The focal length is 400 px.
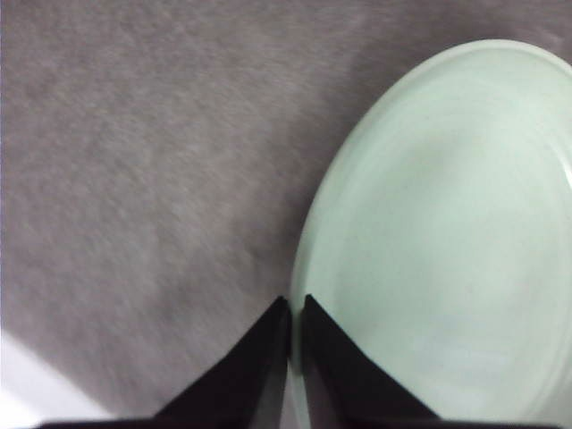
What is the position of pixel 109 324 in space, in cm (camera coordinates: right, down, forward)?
(-8.3, 5.0, 18.3)

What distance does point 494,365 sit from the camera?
7.00 inches

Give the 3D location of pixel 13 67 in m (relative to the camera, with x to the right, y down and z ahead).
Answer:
(-0.118, -0.061, 0.170)

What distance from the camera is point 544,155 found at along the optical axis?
175 millimetres

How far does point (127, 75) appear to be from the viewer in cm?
18.1

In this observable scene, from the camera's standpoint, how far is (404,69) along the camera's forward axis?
0.681ft

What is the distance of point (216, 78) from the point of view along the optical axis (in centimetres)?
18.8

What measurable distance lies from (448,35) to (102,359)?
0.234 metres

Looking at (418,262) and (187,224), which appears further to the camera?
(187,224)

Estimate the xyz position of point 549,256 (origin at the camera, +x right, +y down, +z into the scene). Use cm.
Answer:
(11.7, 2.0, 18.7)

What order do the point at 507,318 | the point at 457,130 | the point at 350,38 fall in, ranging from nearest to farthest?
the point at 457,130 < the point at 507,318 < the point at 350,38

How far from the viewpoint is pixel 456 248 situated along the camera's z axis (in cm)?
16.7

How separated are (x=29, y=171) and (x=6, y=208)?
0.061 feet

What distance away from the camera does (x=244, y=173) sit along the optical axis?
191mm

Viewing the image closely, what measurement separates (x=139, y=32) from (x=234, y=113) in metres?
0.054

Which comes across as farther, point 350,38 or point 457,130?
point 350,38

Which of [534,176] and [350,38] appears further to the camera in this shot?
[350,38]

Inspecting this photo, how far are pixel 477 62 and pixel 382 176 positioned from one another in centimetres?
5.6

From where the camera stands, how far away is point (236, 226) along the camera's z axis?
0.192 meters

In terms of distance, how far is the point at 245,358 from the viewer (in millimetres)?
85

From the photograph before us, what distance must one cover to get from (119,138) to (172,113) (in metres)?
0.026

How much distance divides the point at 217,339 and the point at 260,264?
0.041 m

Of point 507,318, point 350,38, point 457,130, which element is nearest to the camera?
point 457,130
